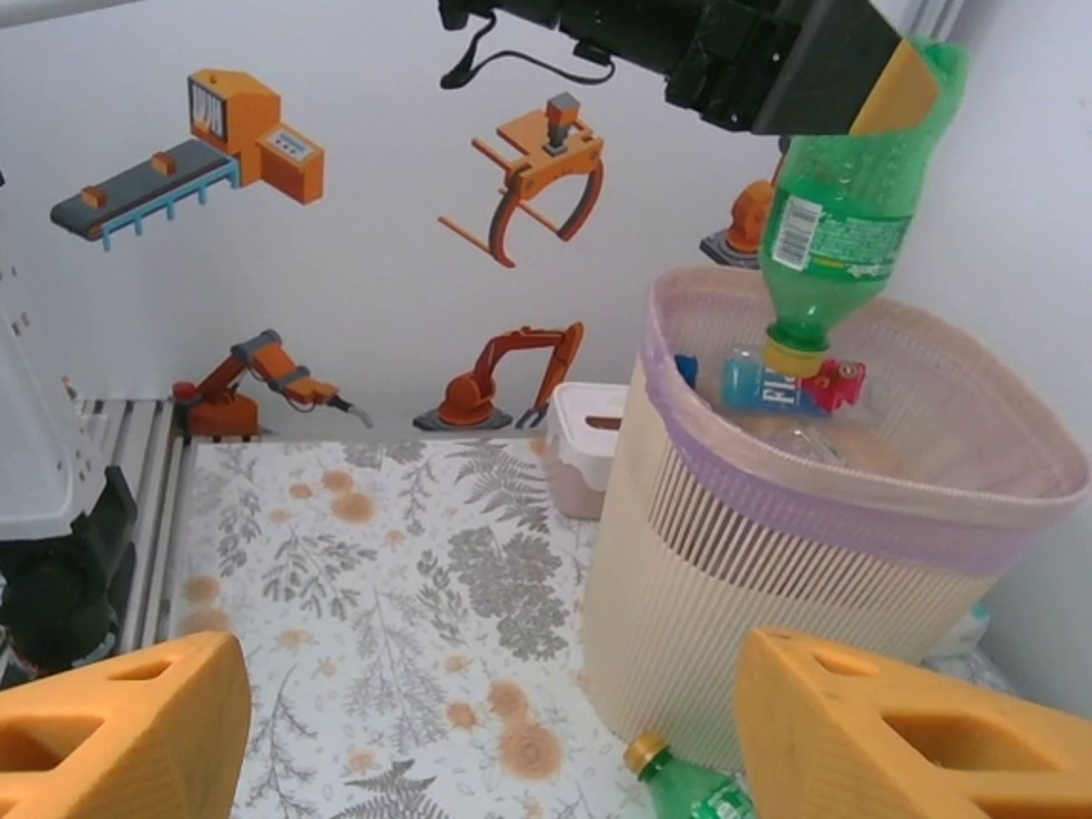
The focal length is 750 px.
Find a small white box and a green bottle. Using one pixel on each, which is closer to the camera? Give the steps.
Small white box: pixel (585, 424), depth ≈ 75.1 cm
Green bottle: pixel (703, 810), depth ≈ 46.6 cm
Comparison: 46.6 < 75.1
Answer: green bottle
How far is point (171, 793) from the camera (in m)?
0.074
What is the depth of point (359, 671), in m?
0.576
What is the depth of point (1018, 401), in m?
0.490
